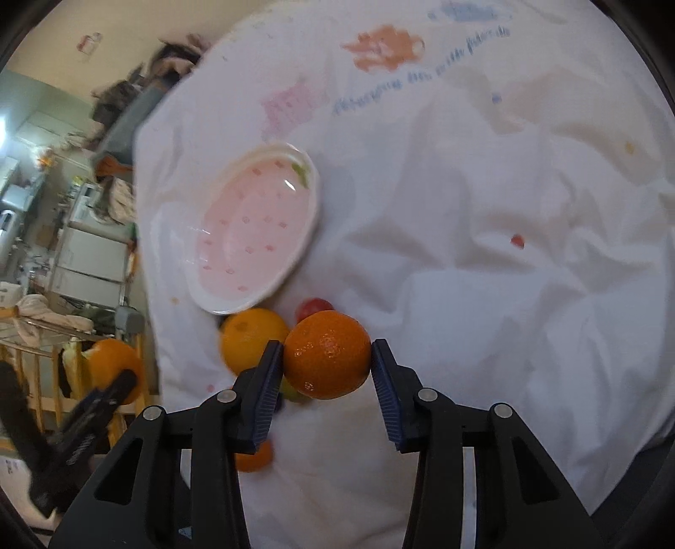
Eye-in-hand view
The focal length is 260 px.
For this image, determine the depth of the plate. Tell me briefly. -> 284mm, roughly.
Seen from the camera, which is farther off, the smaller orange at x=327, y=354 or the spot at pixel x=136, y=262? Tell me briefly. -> That would be the spot at pixel x=136, y=262.
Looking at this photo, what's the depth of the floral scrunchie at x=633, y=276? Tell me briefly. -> I'd need a view that shows the floral scrunchie, and this one doesn't.
